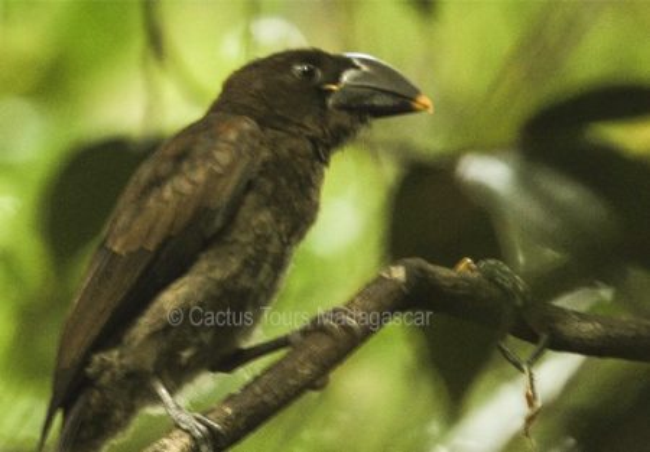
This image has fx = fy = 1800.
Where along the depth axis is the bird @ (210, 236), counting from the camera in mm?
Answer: Maybe 445 millimetres.
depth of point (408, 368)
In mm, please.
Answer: I'd say 460 millimetres.
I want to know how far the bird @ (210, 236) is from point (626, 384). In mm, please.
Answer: That's roughly 107 millimetres.
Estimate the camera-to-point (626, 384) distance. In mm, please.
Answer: About 424 millimetres from the camera.
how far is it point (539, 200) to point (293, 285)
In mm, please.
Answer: ~75 millimetres
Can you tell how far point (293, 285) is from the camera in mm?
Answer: It's 476 millimetres away.
